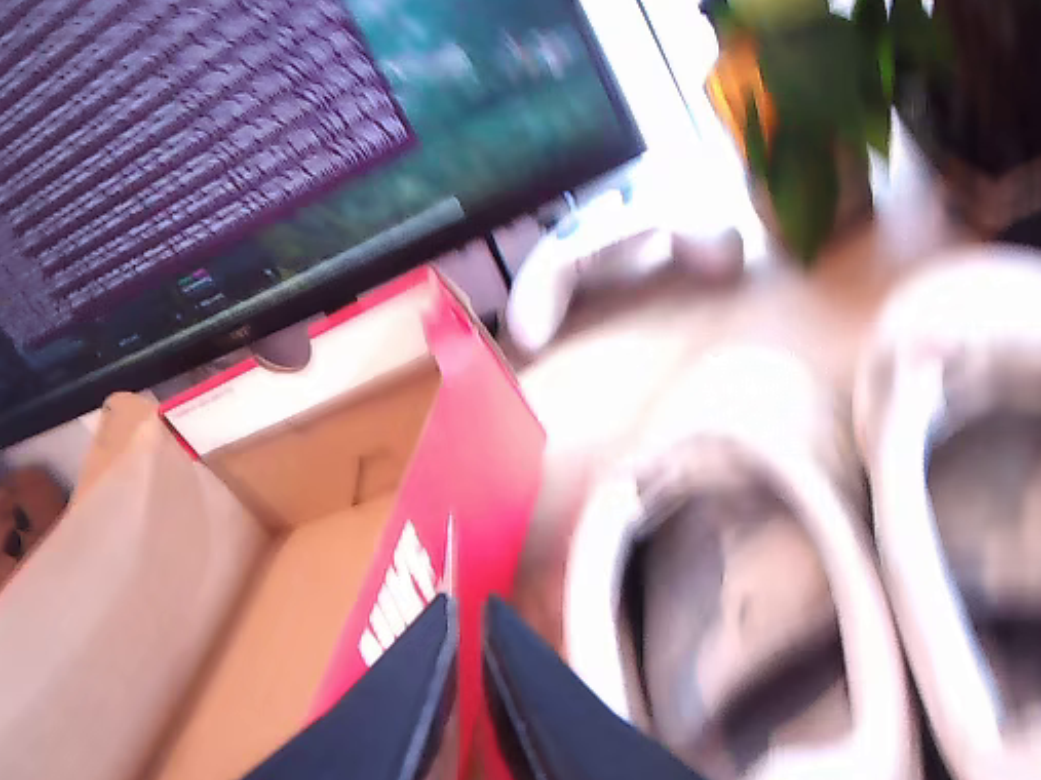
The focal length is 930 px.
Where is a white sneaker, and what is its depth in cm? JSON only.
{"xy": [729, 620], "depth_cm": 27.8}
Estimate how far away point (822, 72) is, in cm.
39.3
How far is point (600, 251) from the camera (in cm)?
58.8
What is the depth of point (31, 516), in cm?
85.8
